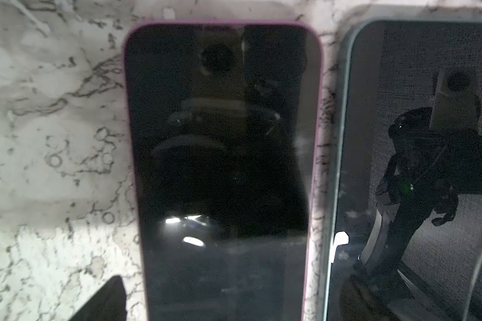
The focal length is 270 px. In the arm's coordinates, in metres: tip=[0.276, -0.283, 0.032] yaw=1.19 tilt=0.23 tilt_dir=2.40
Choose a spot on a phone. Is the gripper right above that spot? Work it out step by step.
Phone: at (223, 83)
Where the gripper would land: (224, 249)
Gap right in the picture ≈ 0.001 m
Gap up in the picture ≈ 0.065 m
Picture right, in the arm's axes = (cos(yaw), sin(yaw)) = (cos(1.19), sin(1.19)) = (0.372, 0.928)
Picture up, in the arm's axes = (-sin(yaw), cos(yaw)) = (-0.928, 0.372)
Move = gap right × picture right + gap up × picture up = 0.001 × (0.372, 0.928) + 0.065 × (-0.928, 0.372) = (-0.060, 0.025) m
Goal = tip + move = (0.276, -0.283) + (-0.060, 0.025) = (0.216, -0.258) m
Distance to move = √((-0.060)² + 0.025²) = 0.065 m
Lined up (within 0.02 m)? 0.065 ≥ 0.02, so no
